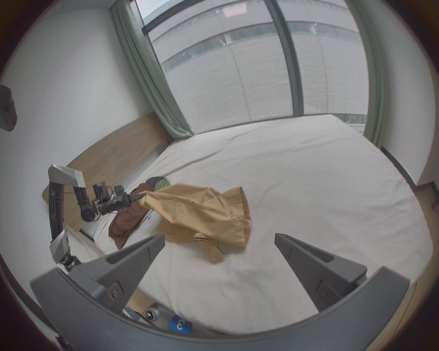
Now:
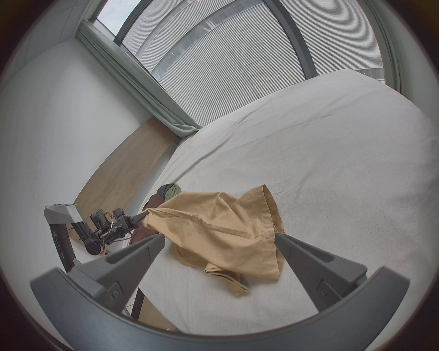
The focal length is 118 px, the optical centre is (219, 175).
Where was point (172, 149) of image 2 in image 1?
[162, 147]
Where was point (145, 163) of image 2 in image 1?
[136, 153]
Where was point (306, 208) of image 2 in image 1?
[267, 207]
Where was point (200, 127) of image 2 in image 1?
[194, 133]
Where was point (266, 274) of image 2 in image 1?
[237, 241]
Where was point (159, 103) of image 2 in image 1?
[164, 102]
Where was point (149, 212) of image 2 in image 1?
[147, 194]
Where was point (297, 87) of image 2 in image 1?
[283, 123]
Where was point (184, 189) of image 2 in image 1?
[176, 182]
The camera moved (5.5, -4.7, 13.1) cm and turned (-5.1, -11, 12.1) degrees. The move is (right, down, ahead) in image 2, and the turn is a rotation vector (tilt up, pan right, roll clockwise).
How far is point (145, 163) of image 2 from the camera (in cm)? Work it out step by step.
Match in image 1: (136, 153)
Lens distortion: too large to triangulate
Estimated depth ≈ 105.5 cm
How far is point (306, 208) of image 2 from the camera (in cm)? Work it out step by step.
Match in image 1: (267, 207)
Lens distortion: too large to triangulate
Estimated depth ≈ 23.3 cm
